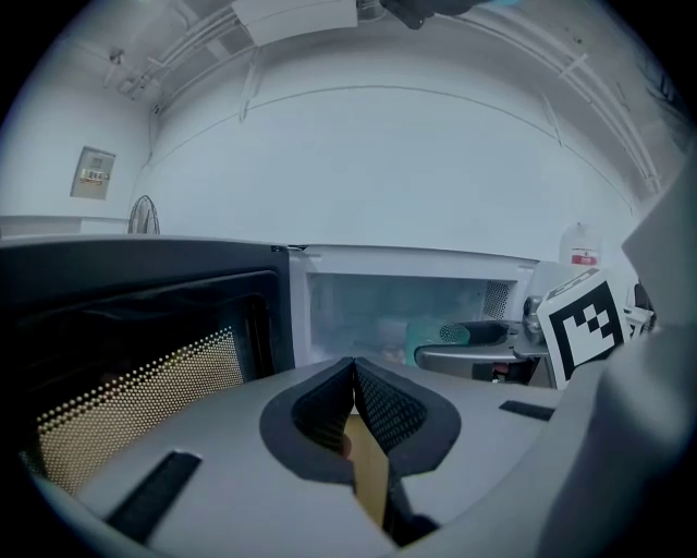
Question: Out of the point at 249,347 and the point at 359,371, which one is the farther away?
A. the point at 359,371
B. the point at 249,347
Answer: B.

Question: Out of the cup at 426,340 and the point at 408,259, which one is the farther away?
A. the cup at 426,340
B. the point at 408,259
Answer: A.

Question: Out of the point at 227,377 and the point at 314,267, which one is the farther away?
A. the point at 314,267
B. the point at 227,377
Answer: A.

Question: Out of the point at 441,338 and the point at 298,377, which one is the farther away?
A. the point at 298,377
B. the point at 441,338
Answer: B.

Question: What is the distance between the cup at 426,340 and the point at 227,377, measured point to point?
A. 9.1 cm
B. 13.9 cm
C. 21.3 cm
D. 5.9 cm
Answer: C.

